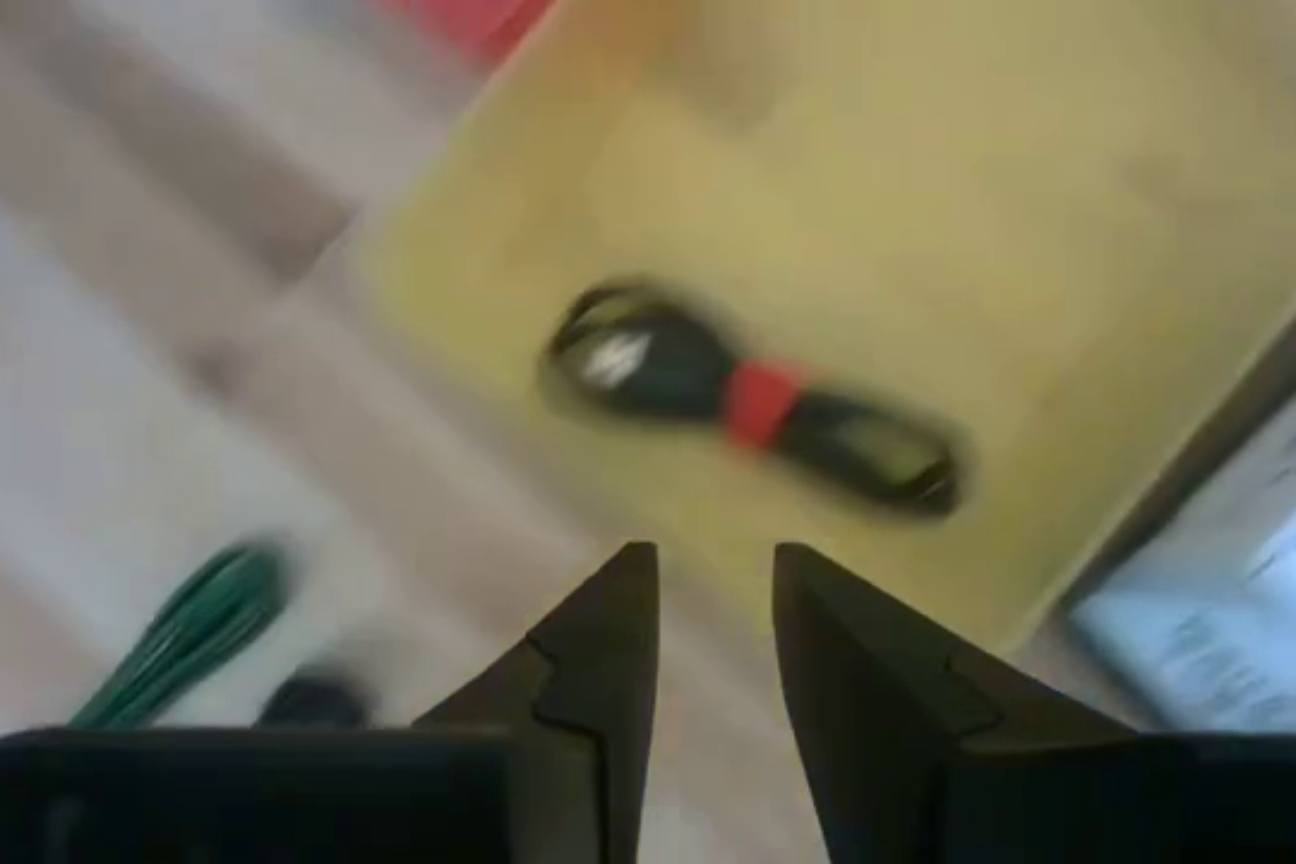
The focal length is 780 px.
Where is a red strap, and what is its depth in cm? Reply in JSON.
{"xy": [762, 385], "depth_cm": 22.4}
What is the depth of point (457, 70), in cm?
25.6
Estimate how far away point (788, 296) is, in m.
0.25
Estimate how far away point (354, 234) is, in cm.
25.8
